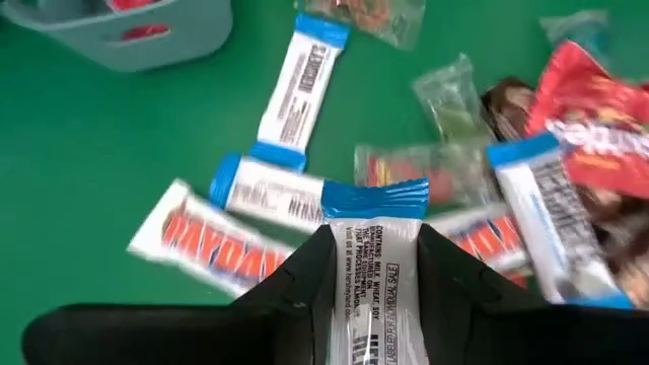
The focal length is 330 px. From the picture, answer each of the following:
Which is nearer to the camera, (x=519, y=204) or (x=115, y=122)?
(x=519, y=204)

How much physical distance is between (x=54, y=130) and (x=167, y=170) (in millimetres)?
79

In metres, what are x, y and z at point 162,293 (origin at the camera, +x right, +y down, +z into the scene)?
(-0.093, 0.061, 0.184)

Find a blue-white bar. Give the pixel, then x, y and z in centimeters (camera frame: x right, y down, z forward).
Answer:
(373,265), at (1.3, 2.2, 9.0)

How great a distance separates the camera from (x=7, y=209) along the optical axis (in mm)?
194

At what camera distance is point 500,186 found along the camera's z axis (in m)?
0.169

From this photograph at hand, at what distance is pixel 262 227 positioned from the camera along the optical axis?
18.8cm

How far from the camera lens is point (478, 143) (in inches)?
7.10

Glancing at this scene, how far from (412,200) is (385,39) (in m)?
0.146

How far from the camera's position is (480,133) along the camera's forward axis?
18.1 cm

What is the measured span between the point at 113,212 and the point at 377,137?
0.534 feet

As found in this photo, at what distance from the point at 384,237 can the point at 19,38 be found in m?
0.273

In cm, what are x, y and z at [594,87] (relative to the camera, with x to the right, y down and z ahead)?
(13.5, -5.0, 16.4)

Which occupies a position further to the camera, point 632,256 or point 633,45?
point 633,45

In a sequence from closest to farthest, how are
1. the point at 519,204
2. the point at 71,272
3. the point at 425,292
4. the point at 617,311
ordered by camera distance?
the point at 617,311 → the point at 425,292 → the point at 519,204 → the point at 71,272

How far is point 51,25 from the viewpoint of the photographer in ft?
0.487

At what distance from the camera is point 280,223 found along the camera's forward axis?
0.185 m

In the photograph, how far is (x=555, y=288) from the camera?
6.18 inches
